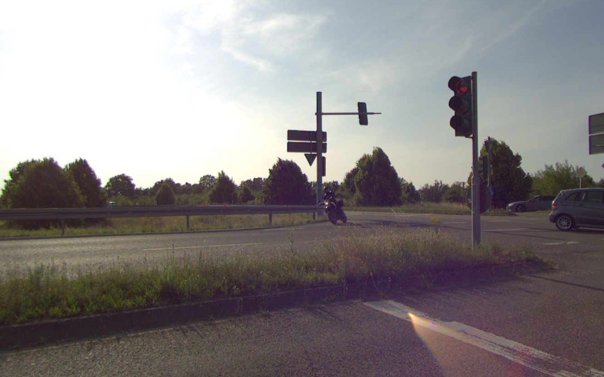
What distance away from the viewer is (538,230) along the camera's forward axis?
15.5 metres

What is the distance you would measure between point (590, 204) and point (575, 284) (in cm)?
1136

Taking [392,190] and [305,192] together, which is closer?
[392,190]

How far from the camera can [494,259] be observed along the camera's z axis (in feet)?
26.9

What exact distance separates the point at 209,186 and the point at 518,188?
48.7m

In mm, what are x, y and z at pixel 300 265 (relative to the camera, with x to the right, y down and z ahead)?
(-30, 1185, 7195)

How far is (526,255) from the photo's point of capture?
8689 mm

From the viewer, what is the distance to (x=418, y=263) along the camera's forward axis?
7.28m

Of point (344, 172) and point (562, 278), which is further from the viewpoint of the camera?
point (344, 172)

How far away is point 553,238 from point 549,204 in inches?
192

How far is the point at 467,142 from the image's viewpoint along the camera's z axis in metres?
9.13

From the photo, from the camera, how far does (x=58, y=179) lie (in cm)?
3926

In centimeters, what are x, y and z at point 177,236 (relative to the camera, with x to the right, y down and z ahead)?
(-348, 130, 1255)

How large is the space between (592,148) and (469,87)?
91.3 feet

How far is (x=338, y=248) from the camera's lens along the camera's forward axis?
7.51m

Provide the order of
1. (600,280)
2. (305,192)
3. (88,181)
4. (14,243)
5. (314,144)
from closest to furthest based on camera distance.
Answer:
(600,280) < (14,243) < (314,144) < (88,181) < (305,192)

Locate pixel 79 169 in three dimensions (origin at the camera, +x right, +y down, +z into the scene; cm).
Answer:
(-2744, -222, 5546)

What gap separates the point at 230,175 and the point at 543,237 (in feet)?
224

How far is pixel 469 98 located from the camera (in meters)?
9.04

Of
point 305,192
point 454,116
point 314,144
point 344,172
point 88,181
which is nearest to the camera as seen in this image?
point 454,116

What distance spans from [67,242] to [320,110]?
18487 millimetres

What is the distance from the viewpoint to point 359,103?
28386 millimetres

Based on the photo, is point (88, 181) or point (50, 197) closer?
point (50, 197)
